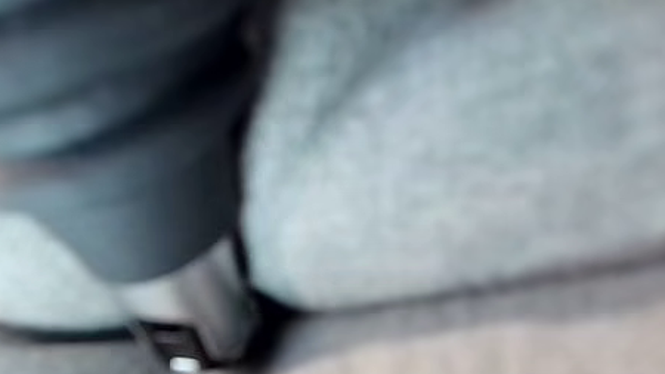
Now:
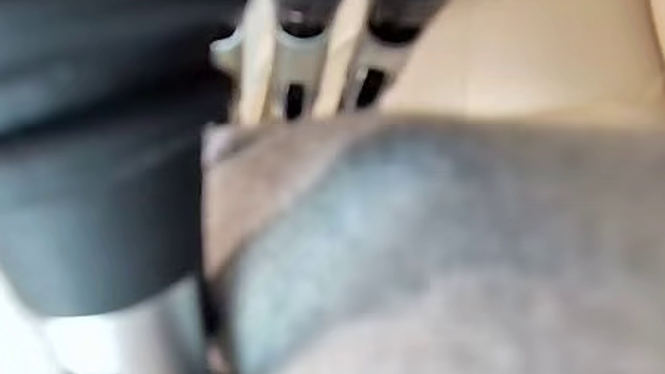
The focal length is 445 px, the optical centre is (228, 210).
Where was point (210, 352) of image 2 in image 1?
moved
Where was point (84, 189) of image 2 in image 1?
moved
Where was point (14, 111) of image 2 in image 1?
moved
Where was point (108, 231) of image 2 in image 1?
moved
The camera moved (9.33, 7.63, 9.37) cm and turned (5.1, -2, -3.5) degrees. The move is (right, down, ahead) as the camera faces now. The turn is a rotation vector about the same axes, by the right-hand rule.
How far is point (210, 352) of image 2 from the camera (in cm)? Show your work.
In image 1: it moved, so can't triangulate
Estimated depth ≈ 6.6 cm
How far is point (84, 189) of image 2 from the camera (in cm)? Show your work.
In image 1: it moved, so can't triangulate
Estimated depth ≈ 4.9 cm
